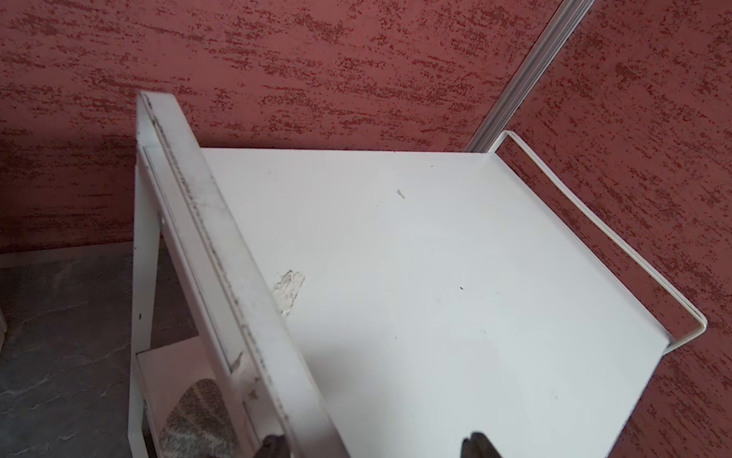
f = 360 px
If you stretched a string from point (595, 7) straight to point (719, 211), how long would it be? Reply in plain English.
Between point (595, 7) and point (719, 211), the distance is 37.8 cm.
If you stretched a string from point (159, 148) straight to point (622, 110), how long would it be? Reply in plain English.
Between point (159, 148) and point (622, 110), the distance is 72.0 cm.
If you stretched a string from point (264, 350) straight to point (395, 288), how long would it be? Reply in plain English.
Between point (264, 350) and point (395, 288), the distance is 8.5 cm.
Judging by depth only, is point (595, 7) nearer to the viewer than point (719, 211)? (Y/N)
N.
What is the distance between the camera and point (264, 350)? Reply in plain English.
Along the camera's viewing axis, point (264, 350) is 9.3 cm out.
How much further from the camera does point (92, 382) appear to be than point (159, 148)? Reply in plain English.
From the camera, point (92, 382) is more distant than point (159, 148) by 24.2 cm.
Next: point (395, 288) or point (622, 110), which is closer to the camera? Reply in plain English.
Of point (622, 110) and point (395, 288), the one nearer the lens is point (395, 288).
